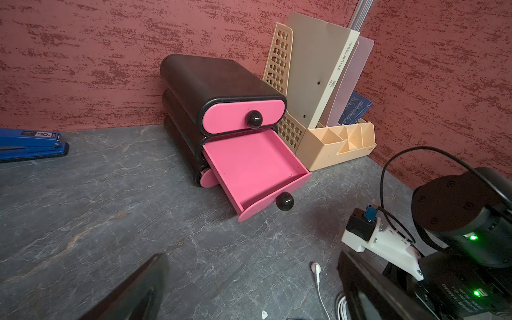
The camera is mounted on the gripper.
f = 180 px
Operator: Is the pink top drawer near (224, 116) leftward or rightward of the gripper?
Robot: left
Operator: Along the line the hand is pointing, how far ahead of the fingertips does the white earbud near (315, 267) lie, in cm? Just the number.
Robot: 12.9
Operator: Right or left: which way to slide the gripper toward the white earbud near (315, 267)?
Robot: right
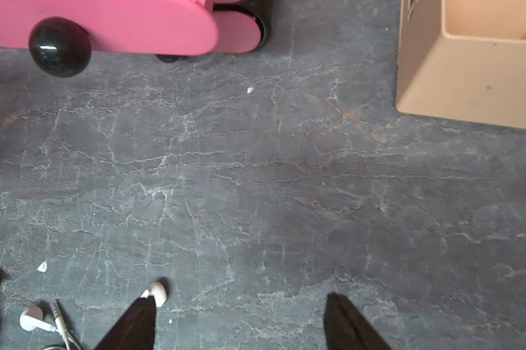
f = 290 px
Operator: Is the black knob near (60, 41) leftward or rightward of the gripper?
Robot: left
Operator: Along the line the hand is pointing, how far ahead of the fingertips does the black knob near (60, 41) lie, in cm? Just the number.
Robot: 9.9
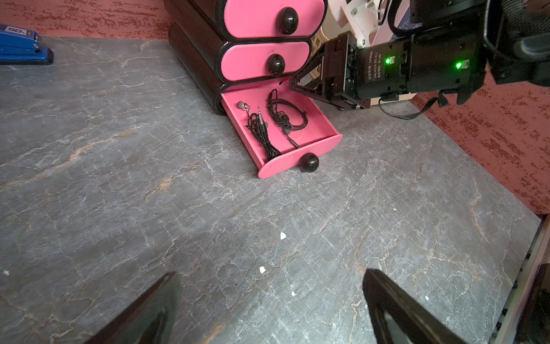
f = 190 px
Operator: Is the pink drawer near (245, 58) leftward or rightward of the gripper?
Robot: left
Operator: Along the line the hand is pointing, how far ahead of the fingertips does the pink drawer near (245, 58) lie, in cm? Just the number.
Robot: 26.1
